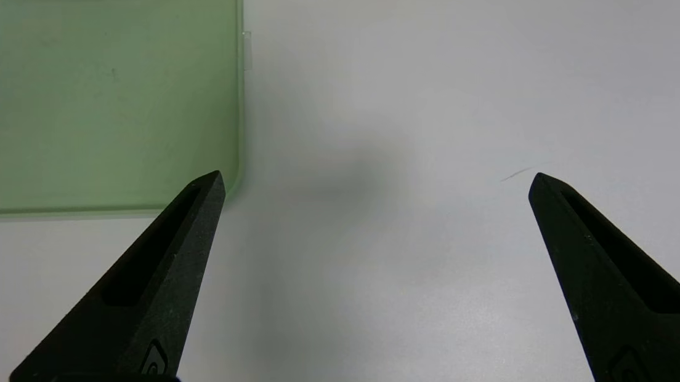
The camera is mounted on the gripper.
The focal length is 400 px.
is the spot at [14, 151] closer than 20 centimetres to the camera no
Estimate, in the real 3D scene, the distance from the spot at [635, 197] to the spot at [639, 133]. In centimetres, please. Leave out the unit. 4.6
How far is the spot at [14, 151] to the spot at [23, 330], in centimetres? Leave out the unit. 14.2
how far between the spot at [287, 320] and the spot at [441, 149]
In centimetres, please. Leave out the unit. 17.0
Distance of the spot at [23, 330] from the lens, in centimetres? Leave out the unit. 30.8
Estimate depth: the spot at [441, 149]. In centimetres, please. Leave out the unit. 29.5
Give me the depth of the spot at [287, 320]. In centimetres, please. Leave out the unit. 29.2
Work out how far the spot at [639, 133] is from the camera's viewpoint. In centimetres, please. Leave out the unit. 28.5
